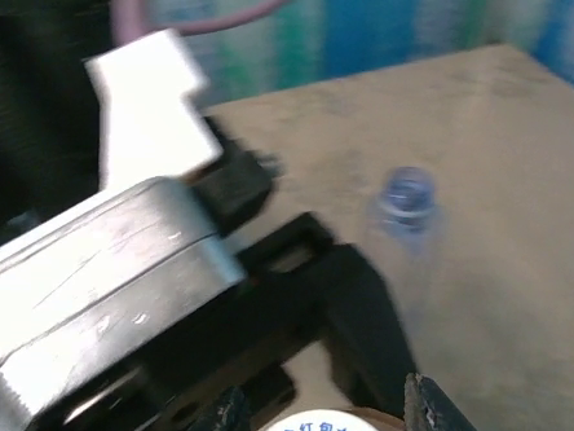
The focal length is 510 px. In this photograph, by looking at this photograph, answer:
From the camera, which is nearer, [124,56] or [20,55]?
[124,56]

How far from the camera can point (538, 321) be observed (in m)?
0.44

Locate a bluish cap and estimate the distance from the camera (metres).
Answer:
(405,187), 0.318 metres

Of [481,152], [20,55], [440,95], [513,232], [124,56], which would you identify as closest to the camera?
[124,56]

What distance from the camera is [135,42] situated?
0.338ft

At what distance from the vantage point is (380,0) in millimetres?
765

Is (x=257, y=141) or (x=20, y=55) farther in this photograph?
(x=257, y=141)

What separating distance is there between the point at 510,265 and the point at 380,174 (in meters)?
0.18

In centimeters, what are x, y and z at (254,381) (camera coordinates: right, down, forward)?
(-1.1, 5.5, 16.7)

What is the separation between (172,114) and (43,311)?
4.3 cm

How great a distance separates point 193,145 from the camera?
0.10 m

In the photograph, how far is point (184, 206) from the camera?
8.6 centimetres

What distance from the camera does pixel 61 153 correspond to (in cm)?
16.0

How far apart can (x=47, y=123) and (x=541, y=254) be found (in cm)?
48.2

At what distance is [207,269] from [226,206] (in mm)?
18

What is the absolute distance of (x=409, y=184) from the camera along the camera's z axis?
31.8cm

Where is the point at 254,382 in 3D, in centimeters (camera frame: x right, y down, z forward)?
(-1.1, 5.5, 16.7)

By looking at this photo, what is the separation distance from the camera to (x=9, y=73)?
144mm
